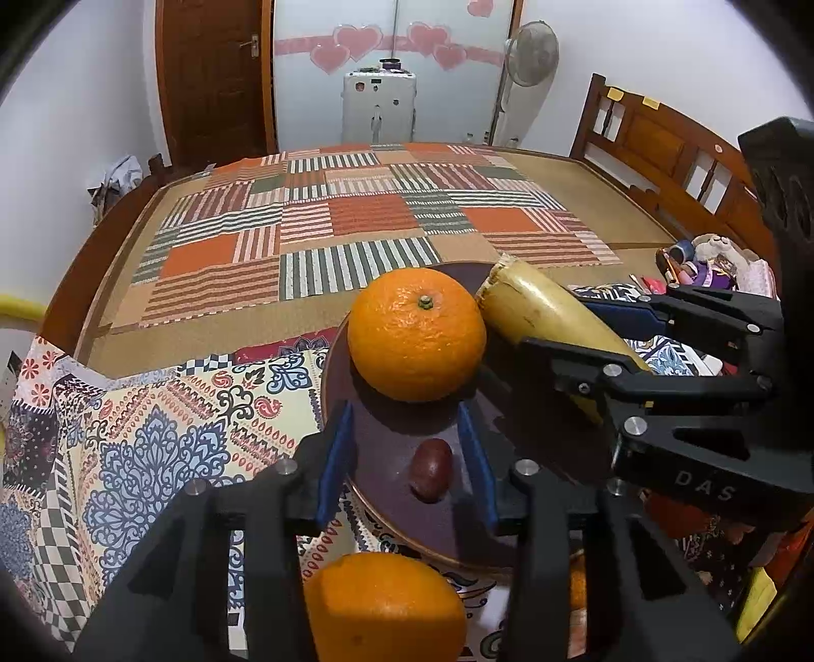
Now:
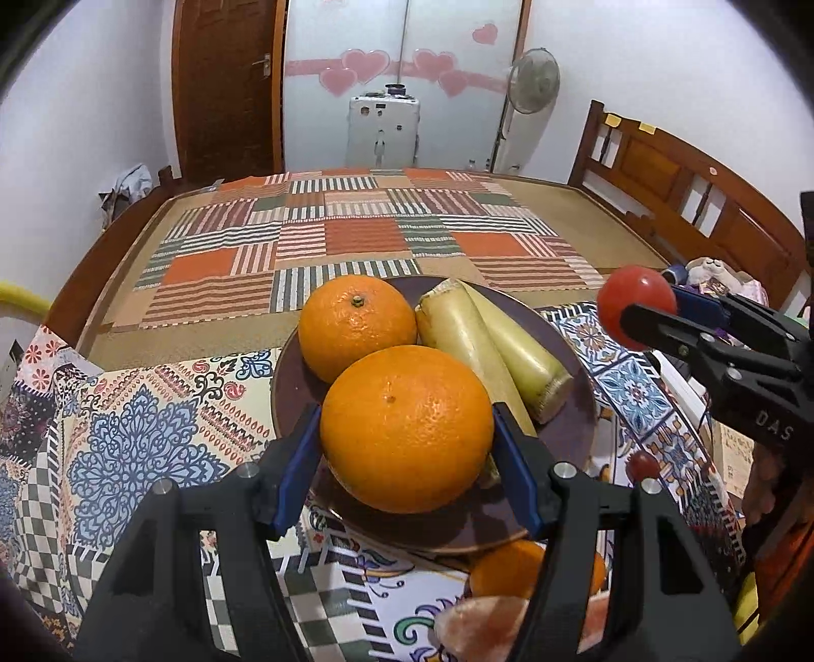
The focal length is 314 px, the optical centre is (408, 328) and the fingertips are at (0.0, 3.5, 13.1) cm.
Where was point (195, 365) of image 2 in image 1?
[215, 378]
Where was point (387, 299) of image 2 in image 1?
[456, 298]
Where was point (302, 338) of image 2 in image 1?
[357, 348]
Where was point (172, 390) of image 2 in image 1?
[191, 410]
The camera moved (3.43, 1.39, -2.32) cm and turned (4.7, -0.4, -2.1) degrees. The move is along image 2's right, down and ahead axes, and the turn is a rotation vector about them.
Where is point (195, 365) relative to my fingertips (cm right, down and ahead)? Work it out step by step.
Match in image 1: (215, 378)
Lens distortion: large, but it mostly cancels out here
With the camera's turn undone = (215, 378) rotated by (-4.7, 0.4, 2.1) degrees = (213, 397)
Shift in y = 397 - 365 = 32 px
Pixels from centre = 397 - 328 = 69 px
Depth = (focal length * move down - pixels from centre * move ahead) / shift = (314 * 1.39 - 69 * (-2.32)) / 32 = (436.46 - (-160.08)) / 32 = 596.54 / 32 = 18.6 cm
Right of the camera ~ -15.3 cm
Down from the camera ~ 2.7 cm
Offset = (right, down, depth) - fingertips = (-15.3, 2.7, 18.6) - (0.0, 3.5, 13.1) = (-15.3, -0.8, 5.5) cm
Is that point where the fingertips would close? no
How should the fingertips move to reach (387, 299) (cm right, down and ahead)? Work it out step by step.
Match in image 1: (456, 298)
Lens distortion: small
With the camera's turn undone = (456, 298) rotated by (-4.7, 0.4, 2.1) degrees = (459, 326)
Shift in x = 459 - 387 = 72 px
Pixels from centre = 459 - 408 = 51 px
Depth = (focal length * move right - pixels from centre * move ahead) / shift = (314 * 3.43 - 51 * (-2.32)) / 72 = (1077.02 - (-118.32)) / 72 = 1195.34 / 72 = 16.6 cm
Right of the camera = (x - centre x) * depth / focal length = (387 - 408) * 16.6 / 314 = -1.1 cm
Down from the camera = (y - centre y) * depth / focal length = (299 - 328) * 16.6 / 314 = -1.5 cm
Offset = (right, down, depth) - fingertips = (-1.1, -1.5, 16.6) - (0.0, 3.5, 13.1) = (-1.1, -5.0, 3.5) cm
Is that point where the fingertips would close? no
